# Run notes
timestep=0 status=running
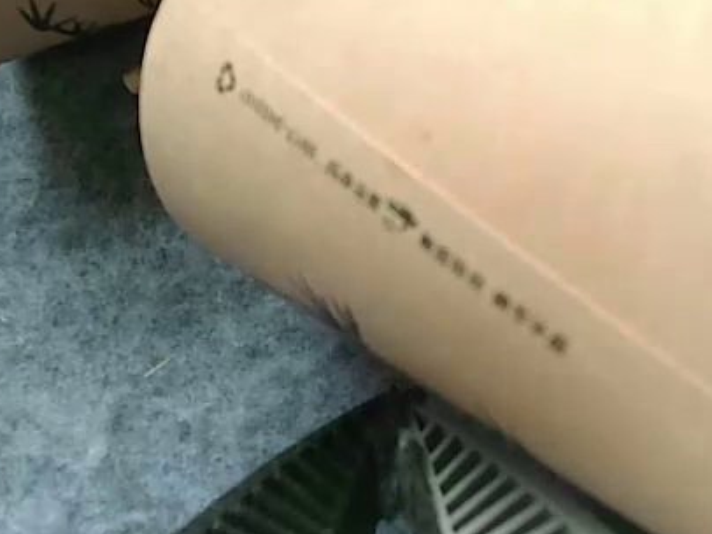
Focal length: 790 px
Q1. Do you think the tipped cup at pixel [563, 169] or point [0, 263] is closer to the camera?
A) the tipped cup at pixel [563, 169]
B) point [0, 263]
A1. A

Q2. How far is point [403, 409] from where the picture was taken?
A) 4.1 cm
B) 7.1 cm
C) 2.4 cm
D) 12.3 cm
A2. D

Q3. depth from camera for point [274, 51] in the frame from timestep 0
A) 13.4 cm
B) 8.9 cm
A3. B

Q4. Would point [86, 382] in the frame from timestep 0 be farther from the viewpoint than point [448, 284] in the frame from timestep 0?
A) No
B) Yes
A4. B

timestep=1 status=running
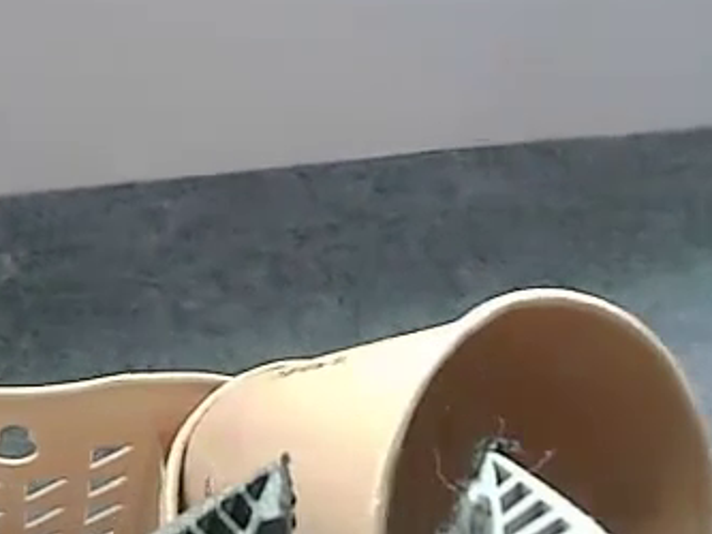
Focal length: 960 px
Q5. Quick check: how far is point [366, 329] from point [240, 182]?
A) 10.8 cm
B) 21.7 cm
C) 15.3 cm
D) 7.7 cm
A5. A

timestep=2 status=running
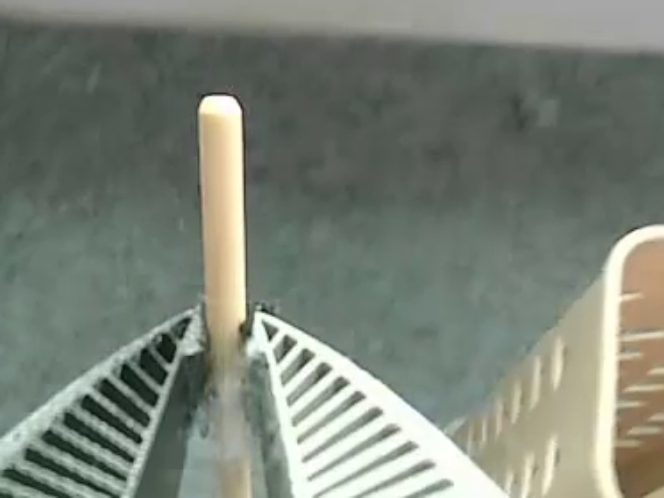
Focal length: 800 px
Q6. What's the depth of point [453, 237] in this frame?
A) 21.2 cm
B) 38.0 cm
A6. B

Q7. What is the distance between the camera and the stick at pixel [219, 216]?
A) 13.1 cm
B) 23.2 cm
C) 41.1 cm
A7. A

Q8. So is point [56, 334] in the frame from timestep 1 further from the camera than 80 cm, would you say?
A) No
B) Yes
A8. A

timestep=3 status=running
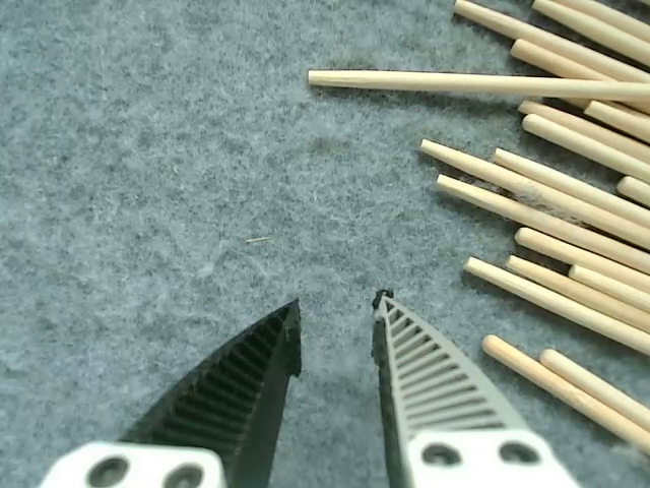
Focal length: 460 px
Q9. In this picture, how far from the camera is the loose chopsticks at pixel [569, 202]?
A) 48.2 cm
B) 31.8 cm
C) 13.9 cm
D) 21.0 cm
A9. C

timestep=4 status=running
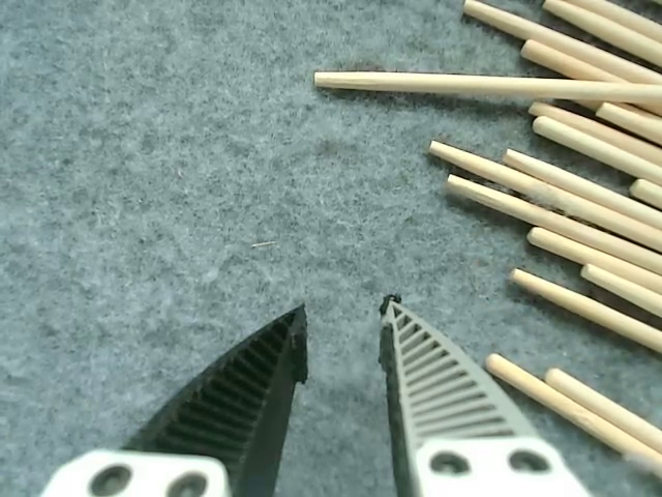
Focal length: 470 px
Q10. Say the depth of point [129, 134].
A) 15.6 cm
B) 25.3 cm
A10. A

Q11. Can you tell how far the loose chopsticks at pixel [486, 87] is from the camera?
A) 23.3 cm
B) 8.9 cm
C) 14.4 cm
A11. C

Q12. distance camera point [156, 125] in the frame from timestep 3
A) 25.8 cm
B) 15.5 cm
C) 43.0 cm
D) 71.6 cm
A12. B

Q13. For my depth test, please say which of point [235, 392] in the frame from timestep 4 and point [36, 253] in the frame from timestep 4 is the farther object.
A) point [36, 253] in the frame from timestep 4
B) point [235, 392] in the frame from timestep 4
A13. A

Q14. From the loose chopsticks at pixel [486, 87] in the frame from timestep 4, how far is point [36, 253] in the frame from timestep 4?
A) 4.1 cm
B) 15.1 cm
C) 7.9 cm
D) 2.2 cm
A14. B

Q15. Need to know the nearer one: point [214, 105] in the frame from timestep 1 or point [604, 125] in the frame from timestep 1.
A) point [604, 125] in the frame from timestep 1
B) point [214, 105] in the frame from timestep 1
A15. B

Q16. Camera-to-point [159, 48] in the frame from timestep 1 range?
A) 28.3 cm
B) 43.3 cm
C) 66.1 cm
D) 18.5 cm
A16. B

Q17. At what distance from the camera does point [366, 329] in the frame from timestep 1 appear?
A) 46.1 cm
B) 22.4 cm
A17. A

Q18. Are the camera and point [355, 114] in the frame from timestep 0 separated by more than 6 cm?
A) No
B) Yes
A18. B

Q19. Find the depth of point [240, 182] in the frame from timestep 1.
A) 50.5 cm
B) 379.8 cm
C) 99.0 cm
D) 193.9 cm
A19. A

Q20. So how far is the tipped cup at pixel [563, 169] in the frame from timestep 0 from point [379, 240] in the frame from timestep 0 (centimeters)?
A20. 2.3 cm

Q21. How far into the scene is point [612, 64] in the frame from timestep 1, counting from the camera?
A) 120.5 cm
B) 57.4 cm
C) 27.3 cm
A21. B

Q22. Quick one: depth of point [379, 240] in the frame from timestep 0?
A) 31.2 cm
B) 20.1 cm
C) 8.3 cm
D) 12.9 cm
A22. C

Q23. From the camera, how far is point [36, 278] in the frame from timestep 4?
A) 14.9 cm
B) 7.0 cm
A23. A

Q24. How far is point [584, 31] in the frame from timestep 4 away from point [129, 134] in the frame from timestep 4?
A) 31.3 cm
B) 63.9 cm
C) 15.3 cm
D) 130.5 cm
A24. C

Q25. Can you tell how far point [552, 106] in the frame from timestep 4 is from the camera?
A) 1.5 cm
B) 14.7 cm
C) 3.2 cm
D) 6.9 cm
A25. B

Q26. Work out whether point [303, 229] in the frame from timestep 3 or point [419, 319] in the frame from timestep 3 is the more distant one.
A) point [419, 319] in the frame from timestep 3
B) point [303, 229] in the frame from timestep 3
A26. B

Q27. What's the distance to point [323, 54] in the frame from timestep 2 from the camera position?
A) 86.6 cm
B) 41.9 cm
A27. B

